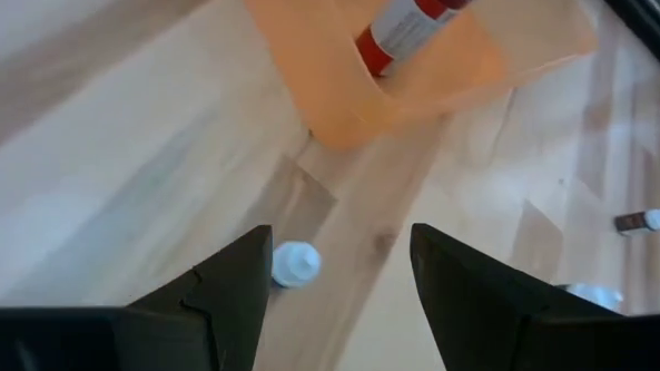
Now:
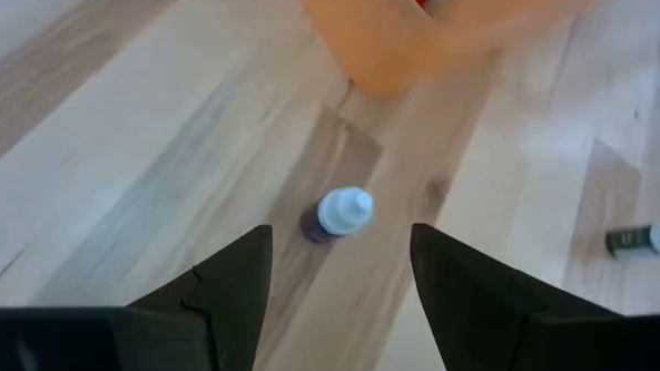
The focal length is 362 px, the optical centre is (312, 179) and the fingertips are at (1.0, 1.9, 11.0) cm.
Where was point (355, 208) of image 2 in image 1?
[303, 262]
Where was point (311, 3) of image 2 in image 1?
[281, 62]
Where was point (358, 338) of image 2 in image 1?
out of view
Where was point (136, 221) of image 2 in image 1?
[87, 256]
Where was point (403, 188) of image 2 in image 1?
[351, 240]
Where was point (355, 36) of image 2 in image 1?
[317, 94]
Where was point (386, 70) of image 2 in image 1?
[343, 129]
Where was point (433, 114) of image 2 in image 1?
[385, 169]
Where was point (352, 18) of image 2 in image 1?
[315, 78]
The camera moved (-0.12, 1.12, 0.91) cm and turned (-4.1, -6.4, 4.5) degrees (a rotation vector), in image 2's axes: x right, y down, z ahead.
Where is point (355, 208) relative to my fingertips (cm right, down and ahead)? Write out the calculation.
In image 1: (303, 262)
Lens distortion: small
With the camera's turn undone = (303, 262) rotated by (4.1, 6.4, -4.5) degrees = (349, 234)
Parallax in y = 234 − 208 = 26 px
Pixels from centre = 234 − 179 = 55 px
Depth = (focal length × move down − pixels from centre × move ahead) ÷ parallax = (362 × 1.12 − 55 × 0.91) ÷ 26 = (405.44 − 50.05) ÷ 26 = 355.39 ÷ 26 = 13.7 cm
Right of the camera = (x − centre x) × depth ÷ focal length = (355 − 312) × 13.7 ÷ 362 = 1.6 cm
Down from the camera = (y − centre y) × depth ÷ focal length = (208 − 179) × 13.7 ÷ 362 = 1.1 cm
From the fingertips = (right, down, depth) − fingertips = (1.6, 1.1, 13.7) − (1.0, 1.9, 11.0) = (0.6, -0.8, 2.7) cm
Between the fingers? no
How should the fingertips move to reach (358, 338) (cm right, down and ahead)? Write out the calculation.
In image 1: out of view, so can't triangulate
Depth by eye ≈ 16.3 cm
Right of the camera = (x − centre x) × depth ÷ focal length = (358 − 312) × 16.3 ÷ 362 = 2.1 cm
Down from the camera = (y − centre y) × depth ÷ focal length = (338 − 179) × 16.3 ÷ 362 = 7.2 cm
From the fingertips = (right, down, depth) − fingertips = (2.1, 7.2, 16.3) − (1.0, 1.9, 11.0) = (1.1, 5.3, 5.3) cm
Between the fingers? no
